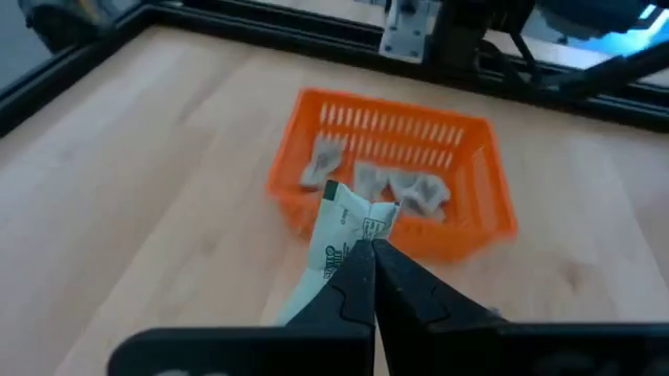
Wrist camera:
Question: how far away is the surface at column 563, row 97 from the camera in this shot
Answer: approximately 36.6 cm

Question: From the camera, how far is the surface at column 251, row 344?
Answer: approximately 3.5 cm

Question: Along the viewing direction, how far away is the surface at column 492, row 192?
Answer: approximately 22.8 cm

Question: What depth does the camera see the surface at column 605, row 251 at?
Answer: approximately 26.4 cm

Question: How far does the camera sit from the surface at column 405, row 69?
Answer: approximately 38.5 cm

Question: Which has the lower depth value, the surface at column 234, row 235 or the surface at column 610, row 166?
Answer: the surface at column 234, row 235

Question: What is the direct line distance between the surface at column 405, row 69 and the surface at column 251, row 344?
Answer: approximately 39.2 cm

